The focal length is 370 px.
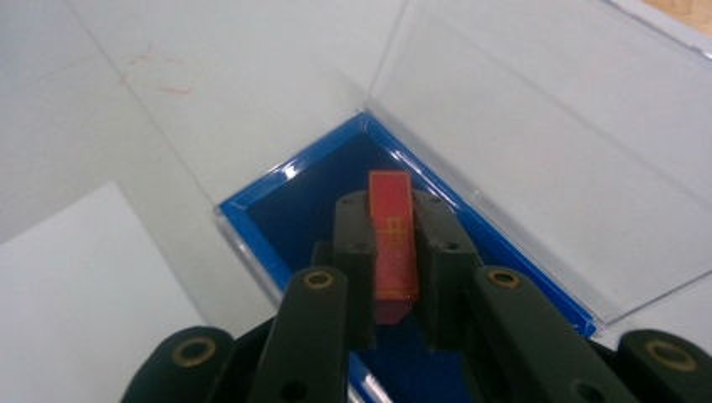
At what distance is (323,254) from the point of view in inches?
3.30

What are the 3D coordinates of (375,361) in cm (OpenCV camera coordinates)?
(0.7, 5.7, 12.8)

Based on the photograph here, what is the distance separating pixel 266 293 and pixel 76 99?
15.9 cm

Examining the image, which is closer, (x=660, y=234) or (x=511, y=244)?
(x=511, y=244)

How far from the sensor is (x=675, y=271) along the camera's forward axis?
16.1 cm

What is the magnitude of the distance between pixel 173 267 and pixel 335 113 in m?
0.111

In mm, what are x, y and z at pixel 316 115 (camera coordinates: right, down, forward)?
(-21, -47, 199)

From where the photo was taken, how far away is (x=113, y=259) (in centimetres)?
15.9

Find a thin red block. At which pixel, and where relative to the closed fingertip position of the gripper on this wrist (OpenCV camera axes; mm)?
(395, 244), offset (1, 4, -23)

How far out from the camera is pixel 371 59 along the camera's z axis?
21.9 cm

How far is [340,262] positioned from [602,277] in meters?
0.140

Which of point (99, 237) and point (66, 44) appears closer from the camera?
point (99, 237)

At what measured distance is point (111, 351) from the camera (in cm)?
14.2

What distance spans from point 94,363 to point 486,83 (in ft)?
0.757

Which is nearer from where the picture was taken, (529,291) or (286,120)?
(529,291)

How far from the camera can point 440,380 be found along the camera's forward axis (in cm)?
12.5

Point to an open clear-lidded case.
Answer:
(294, 188)

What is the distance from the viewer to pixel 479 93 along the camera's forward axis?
0.207 metres

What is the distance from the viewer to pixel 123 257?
0.160 metres
